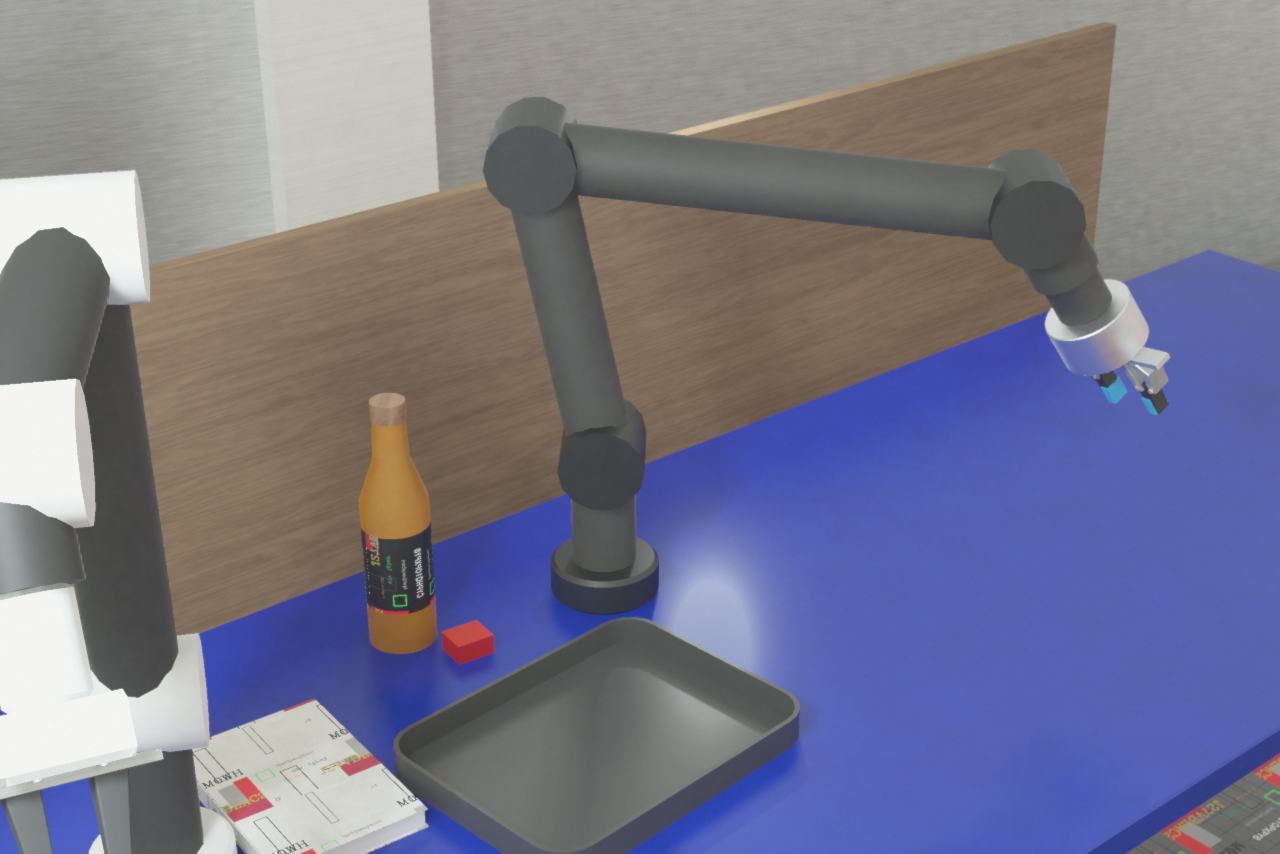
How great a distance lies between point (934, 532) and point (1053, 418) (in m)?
0.303

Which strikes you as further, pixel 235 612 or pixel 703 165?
pixel 235 612

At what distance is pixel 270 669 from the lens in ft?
5.440

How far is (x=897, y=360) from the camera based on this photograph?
253.1cm

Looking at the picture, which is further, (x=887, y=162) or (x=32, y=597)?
(x=887, y=162)

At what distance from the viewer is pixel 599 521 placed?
171.3 cm

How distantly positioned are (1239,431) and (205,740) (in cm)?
122.3

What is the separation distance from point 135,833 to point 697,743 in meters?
0.450

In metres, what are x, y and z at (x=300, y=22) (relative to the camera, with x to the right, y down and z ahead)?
(-0.585, -0.697, 3.305)

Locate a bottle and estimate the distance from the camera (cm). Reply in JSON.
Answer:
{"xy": [396, 537], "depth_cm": 162.8}

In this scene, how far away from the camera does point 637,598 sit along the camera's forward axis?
5.693 feet

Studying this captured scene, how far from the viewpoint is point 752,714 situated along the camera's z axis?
158.7 centimetres

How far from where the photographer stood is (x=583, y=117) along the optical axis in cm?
395.3

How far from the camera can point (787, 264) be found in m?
2.332

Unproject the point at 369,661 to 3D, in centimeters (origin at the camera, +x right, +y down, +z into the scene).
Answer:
(-23.5, 20.4, 166.9)

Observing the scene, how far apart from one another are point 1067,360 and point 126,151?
2396 mm

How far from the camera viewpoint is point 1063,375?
2.200 metres

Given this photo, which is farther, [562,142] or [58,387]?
[562,142]

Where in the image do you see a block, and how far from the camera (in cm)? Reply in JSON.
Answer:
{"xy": [468, 642], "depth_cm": 166.2}
